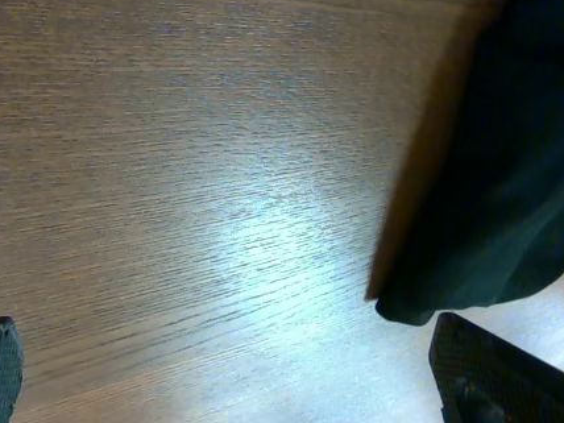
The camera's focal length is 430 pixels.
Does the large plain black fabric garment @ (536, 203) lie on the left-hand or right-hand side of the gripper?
right
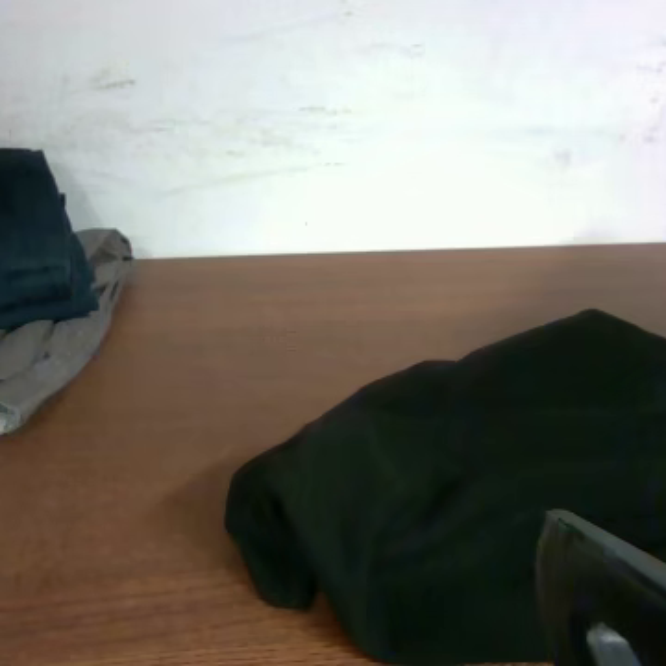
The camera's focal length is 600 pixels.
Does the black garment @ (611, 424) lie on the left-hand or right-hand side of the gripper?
right
